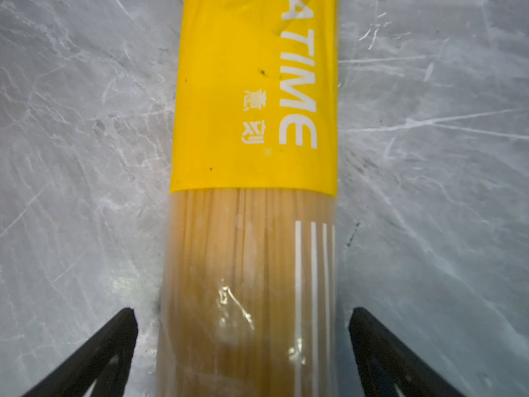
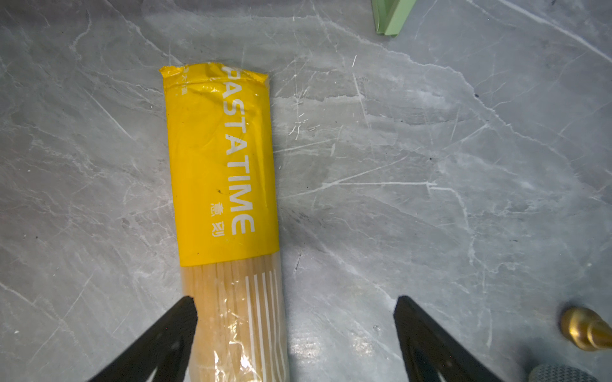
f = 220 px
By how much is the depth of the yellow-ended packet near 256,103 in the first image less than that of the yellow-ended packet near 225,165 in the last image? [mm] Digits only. 65
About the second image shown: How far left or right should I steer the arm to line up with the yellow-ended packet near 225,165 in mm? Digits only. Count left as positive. +50
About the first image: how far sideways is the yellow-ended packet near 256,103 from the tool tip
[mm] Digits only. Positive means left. -6
